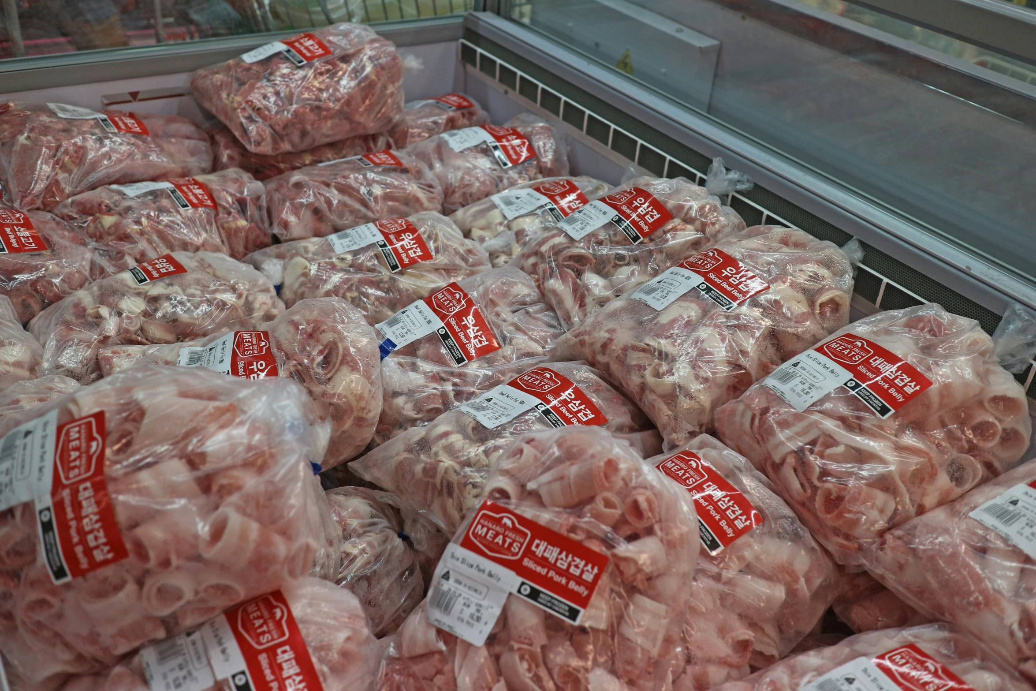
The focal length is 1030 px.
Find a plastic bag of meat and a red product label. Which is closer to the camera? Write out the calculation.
Plastic bag of meat: at (486, 433), depth: about 103.6 cm
Red product label: at (81, 503), depth: about 76.9 cm
Comparison: 76.9 < 103.6
Answer: red product label
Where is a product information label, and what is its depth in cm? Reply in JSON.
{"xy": [511, 572], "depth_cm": 82.8}
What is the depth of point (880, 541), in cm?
94.7
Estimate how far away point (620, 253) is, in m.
1.259
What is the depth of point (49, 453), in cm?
78.7
